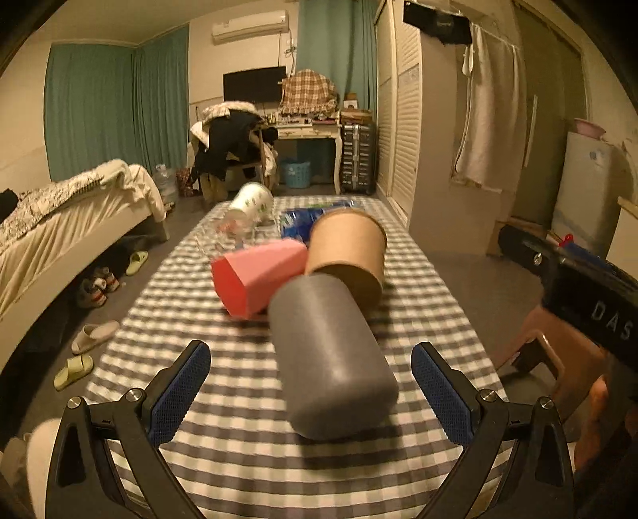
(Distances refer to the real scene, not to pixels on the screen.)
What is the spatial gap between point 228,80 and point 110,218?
2.19 m

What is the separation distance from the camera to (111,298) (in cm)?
102.9

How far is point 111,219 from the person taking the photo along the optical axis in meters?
1.00

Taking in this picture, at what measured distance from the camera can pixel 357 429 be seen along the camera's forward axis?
5.17 inches

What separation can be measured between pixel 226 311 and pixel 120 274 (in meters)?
1.48

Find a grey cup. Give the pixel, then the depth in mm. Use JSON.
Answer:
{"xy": [331, 359], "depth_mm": 126}

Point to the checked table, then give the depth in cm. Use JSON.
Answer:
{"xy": [239, 459], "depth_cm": 12.5}

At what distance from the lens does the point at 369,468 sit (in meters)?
0.12

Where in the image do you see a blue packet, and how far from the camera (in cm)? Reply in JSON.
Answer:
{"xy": [299, 222], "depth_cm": 29.6}

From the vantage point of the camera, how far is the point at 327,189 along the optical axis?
248.1 centimetres

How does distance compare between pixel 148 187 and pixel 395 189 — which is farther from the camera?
pixel 395 189

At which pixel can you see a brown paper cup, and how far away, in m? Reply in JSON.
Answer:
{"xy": [347, 252], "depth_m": 0.207}

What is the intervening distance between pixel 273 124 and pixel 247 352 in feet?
8.13

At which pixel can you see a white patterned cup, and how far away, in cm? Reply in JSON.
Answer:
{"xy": [251, 200], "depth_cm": 39.5}

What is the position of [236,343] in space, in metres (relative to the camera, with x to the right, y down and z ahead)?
(-0.068, 0.065, 0.215)

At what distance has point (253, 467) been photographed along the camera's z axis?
0.12 meters

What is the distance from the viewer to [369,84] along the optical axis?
2.02 meters

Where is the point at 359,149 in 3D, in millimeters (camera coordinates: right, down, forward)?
(469, -1175, 2104)

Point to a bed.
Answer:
[60, 224]

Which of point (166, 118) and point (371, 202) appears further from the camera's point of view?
point (166, 118)

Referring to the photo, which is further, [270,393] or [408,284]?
[408,284]

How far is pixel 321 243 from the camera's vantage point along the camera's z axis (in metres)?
0.23

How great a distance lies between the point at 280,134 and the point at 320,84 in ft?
2.48
